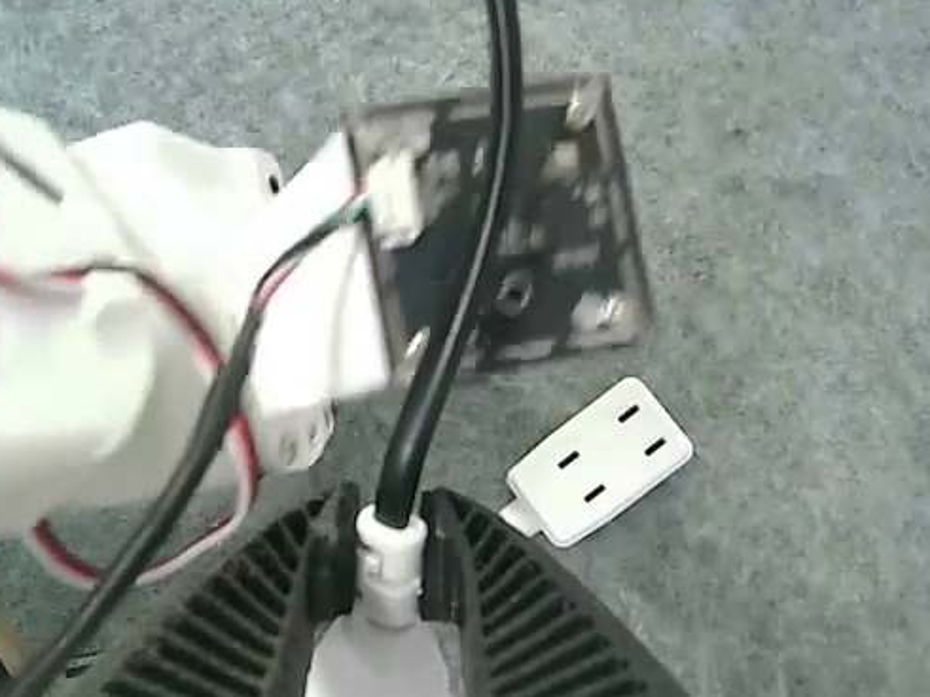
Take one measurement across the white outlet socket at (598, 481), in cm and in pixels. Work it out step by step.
True size ≈ 2.9 cm
Edge pixels: (558, 429), (622, 511)
Size in the image = √((622 - 558)² + (511 - 429)²) = 104 px
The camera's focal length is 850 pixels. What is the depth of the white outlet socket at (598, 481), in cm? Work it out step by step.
Depth = focal length · true size / size in the image = 850 · 2.9 / 104 = 23.7 cm
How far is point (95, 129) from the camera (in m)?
0.277
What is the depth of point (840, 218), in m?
0.286
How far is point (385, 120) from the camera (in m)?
0.115
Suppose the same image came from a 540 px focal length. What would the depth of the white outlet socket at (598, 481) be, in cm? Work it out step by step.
Depth = focal length · true size / size in the image = 540 · 2.9 / 104 = 15.1 cm
